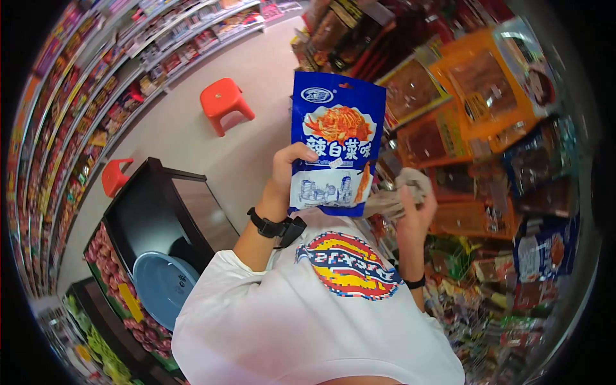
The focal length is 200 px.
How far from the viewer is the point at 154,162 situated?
0.785m

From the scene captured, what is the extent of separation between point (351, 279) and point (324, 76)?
323 mm

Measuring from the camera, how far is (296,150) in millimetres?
280

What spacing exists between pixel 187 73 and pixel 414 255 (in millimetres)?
2236

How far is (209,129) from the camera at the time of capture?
1589mm

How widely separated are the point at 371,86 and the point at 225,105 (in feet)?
4.200

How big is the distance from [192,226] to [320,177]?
0.880m

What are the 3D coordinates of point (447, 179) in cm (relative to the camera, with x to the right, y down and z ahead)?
(49.6, -3.5, 56.5)

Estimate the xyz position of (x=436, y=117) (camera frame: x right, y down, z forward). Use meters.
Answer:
(0.374, -0.208, 0.451)

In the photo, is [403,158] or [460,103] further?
[403,158]

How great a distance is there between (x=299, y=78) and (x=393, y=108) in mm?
444

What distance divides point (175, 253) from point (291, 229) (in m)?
0.819

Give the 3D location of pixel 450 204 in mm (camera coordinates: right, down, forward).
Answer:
(473, 49, 520)

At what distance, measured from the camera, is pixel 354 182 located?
0.338 metres

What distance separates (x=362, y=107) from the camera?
0.955ft

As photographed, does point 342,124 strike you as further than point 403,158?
No

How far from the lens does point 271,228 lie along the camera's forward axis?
0.364 metres

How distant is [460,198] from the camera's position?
1.583ft

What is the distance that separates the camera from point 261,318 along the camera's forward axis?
7.29 inches

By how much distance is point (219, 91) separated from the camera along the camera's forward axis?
1.231 metres

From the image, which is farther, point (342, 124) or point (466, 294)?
point (466, 294)
